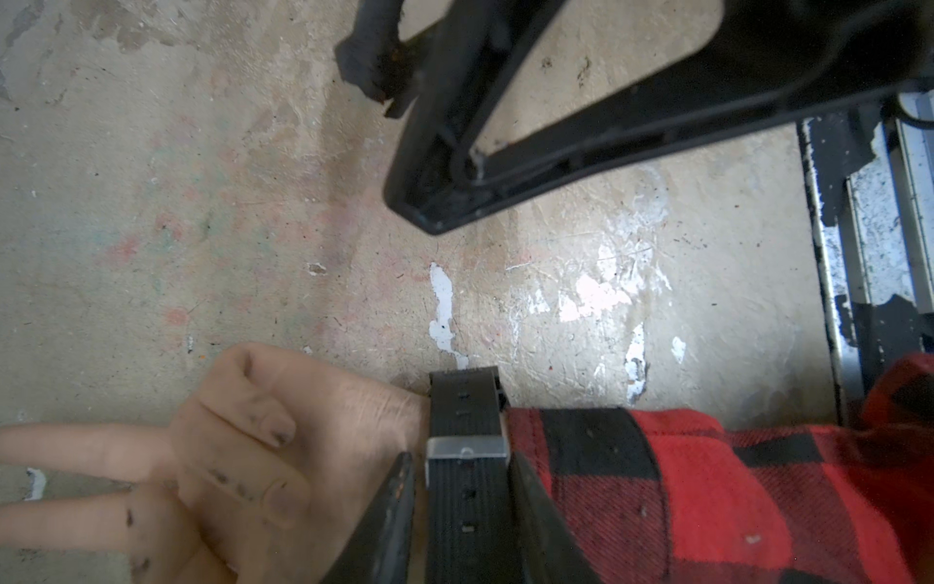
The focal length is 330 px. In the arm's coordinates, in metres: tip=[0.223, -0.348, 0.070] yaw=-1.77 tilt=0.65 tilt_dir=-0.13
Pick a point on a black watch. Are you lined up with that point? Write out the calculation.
Black watch: at (467, 419)
Spot straight below the gripper: (463, 472)
Error right in the picture ≈ 0.001 m
Error up in the picture ≈ 0.015 m
Picture right, in the arm's axes = (cos(yaw), sin(yaw)) = (cos(-1.77), sin(-1.77)) = (-0.198, -0.980)
Picture up, in the arm's axes = (-sin(yaw), cos(yaw)) = (0.980, -0.198)
Move = error right * picture right + error up * picture up = 0.001 * (-0.198, -0.980) + 0.015 * (0.980, -0.198) = (0.015, -0.004) m
New position = tip + move = (0.223, -0.348) + (0.015, -0.004) = (0.238, -0.352) m
Length of the move = sqrt(0.015^2 + (-0.004)^2) = 0.016 m
Lined up (within 0.02 m)? 0.016 < 0.02, so yes
